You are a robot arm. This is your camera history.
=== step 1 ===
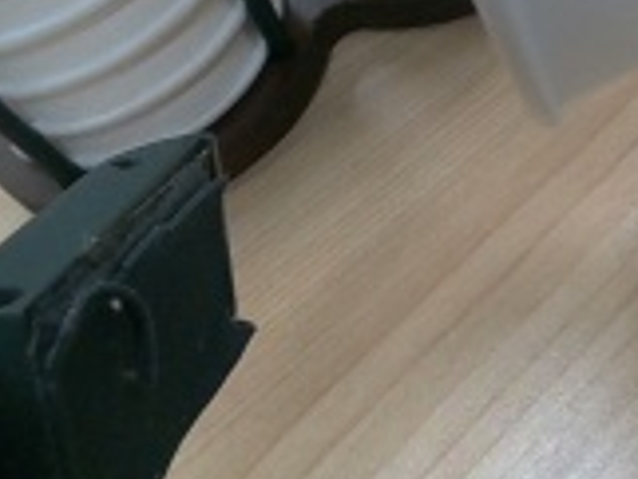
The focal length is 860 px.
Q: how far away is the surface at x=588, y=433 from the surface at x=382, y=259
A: 0.067 m
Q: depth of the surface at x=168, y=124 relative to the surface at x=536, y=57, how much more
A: 0.143 m
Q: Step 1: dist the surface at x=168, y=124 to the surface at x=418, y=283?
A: 0.080 m
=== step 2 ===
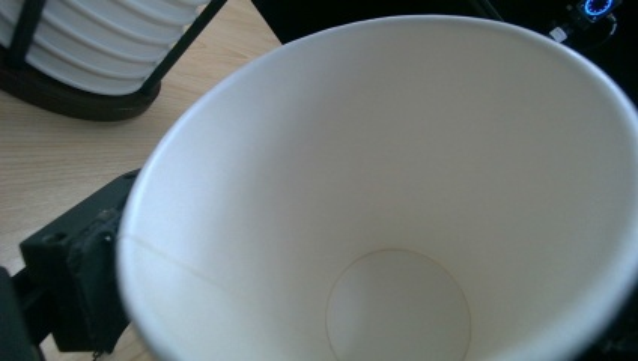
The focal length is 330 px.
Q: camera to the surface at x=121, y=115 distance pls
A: 0.196 m
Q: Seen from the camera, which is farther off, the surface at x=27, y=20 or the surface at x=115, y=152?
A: the surface at x=115, y=152
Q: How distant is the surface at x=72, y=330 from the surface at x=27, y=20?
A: 0.154 m
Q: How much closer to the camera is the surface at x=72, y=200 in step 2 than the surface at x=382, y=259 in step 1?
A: 0.054 m
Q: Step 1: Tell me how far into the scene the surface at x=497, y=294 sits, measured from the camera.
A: 0.188 m
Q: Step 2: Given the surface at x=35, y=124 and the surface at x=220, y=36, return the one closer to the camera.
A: the surface at x=35, y=124
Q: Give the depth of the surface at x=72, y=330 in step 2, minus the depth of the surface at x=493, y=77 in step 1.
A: -0.170 m
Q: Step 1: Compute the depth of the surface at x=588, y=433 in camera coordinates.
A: 0.162 m
